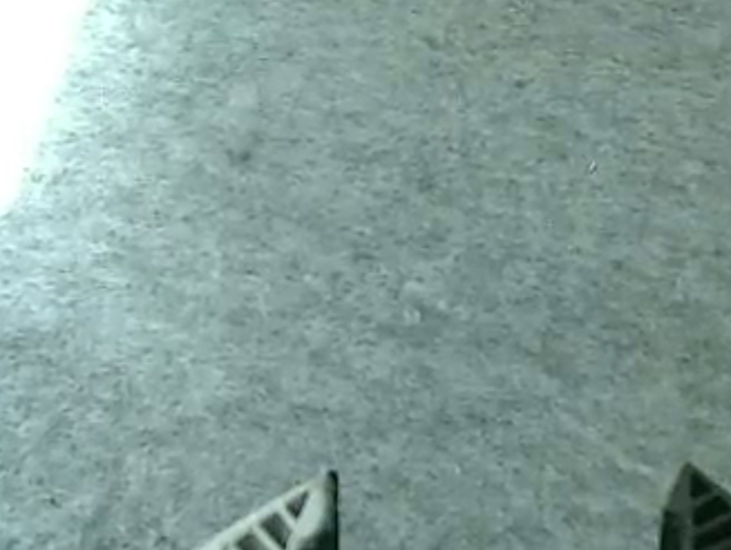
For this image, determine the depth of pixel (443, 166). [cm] 27.5
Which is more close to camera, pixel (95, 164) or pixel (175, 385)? pixel (175, 385)
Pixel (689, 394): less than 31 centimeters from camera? yep
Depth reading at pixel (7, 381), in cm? 23.4
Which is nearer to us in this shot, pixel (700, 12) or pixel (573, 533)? pixel (573, 533)
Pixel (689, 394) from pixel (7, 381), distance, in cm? 15.6
